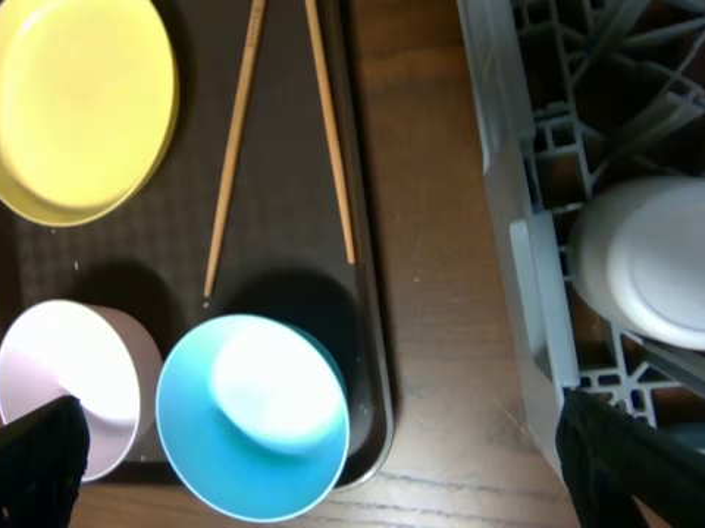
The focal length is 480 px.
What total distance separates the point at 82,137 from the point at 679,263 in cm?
36.3

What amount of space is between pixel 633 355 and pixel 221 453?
24.1 cm

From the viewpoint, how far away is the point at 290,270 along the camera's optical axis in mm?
306

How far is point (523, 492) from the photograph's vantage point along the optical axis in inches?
11.11

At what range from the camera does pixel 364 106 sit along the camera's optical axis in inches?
11.58

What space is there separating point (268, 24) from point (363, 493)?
30.7cm

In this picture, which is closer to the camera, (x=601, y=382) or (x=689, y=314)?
(x=689, y=314)

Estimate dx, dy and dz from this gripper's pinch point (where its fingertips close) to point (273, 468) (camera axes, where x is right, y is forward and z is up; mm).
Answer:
(-42, 206, -96)

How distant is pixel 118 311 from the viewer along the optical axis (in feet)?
1.06

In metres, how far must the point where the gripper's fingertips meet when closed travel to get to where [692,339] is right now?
0.14

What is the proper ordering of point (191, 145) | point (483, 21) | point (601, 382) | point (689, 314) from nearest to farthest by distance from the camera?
point (689, 314)
point (483, 21)
point (601, 382)
point (191, 145)

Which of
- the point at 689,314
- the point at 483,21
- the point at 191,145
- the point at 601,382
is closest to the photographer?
the point at 689,314

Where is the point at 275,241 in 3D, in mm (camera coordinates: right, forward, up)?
(-51, 307, 15)

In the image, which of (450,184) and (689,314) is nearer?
(689,314)

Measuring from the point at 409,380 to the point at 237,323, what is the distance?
0.11 m

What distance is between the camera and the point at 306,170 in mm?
301

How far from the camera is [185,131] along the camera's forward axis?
31.8 centimetres

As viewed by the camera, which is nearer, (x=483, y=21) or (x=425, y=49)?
(x=483, y=21)

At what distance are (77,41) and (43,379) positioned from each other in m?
0.25

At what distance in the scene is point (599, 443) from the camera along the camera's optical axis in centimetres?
8.6

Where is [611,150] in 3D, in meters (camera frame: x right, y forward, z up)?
(0.129, 0.248, 0.057)

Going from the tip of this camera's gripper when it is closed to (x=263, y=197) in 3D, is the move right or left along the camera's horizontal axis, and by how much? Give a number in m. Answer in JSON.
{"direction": "left", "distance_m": 0.050}

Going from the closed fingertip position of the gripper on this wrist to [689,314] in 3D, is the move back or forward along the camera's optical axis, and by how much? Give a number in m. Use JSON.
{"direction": "forward", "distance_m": 0.074}

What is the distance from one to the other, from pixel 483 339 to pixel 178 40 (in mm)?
280

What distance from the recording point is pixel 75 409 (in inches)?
3.49

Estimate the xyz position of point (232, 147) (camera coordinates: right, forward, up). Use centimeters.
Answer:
(-7.9, 30.8, 7.7)

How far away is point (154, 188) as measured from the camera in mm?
325
